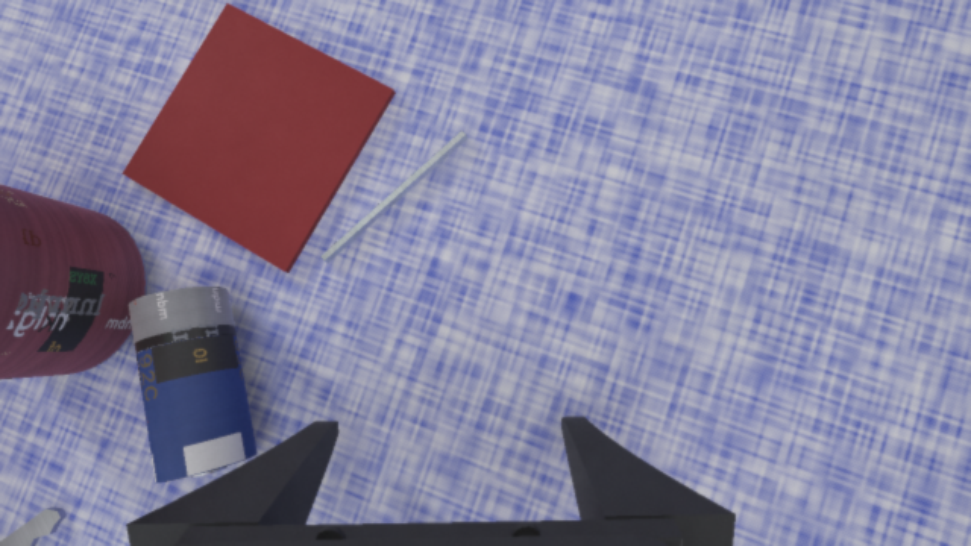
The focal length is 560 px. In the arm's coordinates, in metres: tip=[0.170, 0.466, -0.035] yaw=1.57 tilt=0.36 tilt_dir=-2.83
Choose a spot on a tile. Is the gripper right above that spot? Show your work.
Tile: pixel (258, 135)
Going straight down, the gripper lands at: (453, 421)
Gap right in the image ≈ -0.062 m
Gap up in the image ≈ 0.089 m
Image right, in the arm's axes = (cos(yaw), sin(yaw)) = (cos(1.57), sin(1.57)) = (0.001, 1.000)
Image up, in the arm's axes = (-sin(yaw), cos(yaw)) = (-1.000, 0.001)
Move = gap right × image right + gap up × image up = -0.062 × (0.001, 1.000) + 0.089 × (-1.000, 0.001) = (-0.089, -0.062) m
Target = tip + move = (0.170, 0.466) + (-0.089, -0.062) = (0.081, 0.404) m
Distance to move = √((-0.089)² + (-0.062)²) = 0.108 m
Lined up (within 0.02 m)? 0.108 ≥ 0.02, so no
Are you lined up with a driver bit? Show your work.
Driver bit: pixel (395, 196)
Going straight down, the gripper lands at: (453, 421)
Gap right in the image ≈ -0.017 m
Gap up in the image ≈ 0.067 m
Image right, in the arm's axes = (cos(yaw), sin(yaw)) = (cos(1.57), sin(1.57)) = (0.001, 1.000)
Image up, in the arm's axes = (-sin(yaw), cos(yaw)) = (-1.000, 0.001)
Move = gap right × image right + gap up × image up = -0.017 × (0.001, 1.000) + 0.067 × (-1.000, 0.001) = (-0.067, -0.017) m
Target = tip + move = (0.170, 0.466) + (-0.067, -0.017) = (0.103, 0.449) m
Distance to move = √((-0.067)² + (-0.017)²) = 0.069 m
Lined up (within 0.02 m)? 0.069 ≥ 0.02, so no
